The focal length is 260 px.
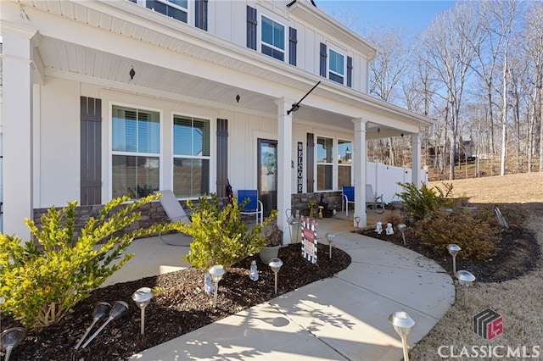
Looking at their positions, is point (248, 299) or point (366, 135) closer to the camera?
point (248, 299)

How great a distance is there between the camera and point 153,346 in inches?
74.9

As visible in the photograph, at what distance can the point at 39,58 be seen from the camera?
3.42m

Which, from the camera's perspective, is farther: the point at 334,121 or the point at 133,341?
the point at 334,121

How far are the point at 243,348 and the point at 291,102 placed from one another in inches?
148

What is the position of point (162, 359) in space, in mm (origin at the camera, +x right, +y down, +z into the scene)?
(-743, 1222, 1774)

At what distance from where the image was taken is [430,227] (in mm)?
4449

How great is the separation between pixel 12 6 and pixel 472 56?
2277 centimetres

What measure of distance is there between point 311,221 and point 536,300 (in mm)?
2485

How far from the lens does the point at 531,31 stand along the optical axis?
50.5 feet

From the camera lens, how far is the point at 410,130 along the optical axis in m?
7.49

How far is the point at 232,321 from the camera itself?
2.25m

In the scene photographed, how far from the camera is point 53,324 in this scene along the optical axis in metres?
2.04

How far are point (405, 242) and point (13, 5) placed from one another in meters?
6.09

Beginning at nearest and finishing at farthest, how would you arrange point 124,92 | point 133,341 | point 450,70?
point 133,341
point 124,92
point 450,70

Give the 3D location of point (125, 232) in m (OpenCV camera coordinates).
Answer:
(-2.59, 0.92, 4.61)

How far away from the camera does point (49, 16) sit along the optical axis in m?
2.64

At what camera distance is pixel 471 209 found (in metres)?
5.53

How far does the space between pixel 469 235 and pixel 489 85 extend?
1949 centimetres

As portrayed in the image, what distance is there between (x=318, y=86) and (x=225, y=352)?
419 centimetres

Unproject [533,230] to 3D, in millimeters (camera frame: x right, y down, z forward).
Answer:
(5773, 1095, 5746)

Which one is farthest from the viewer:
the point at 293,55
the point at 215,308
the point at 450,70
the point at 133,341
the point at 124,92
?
the point at 450,70
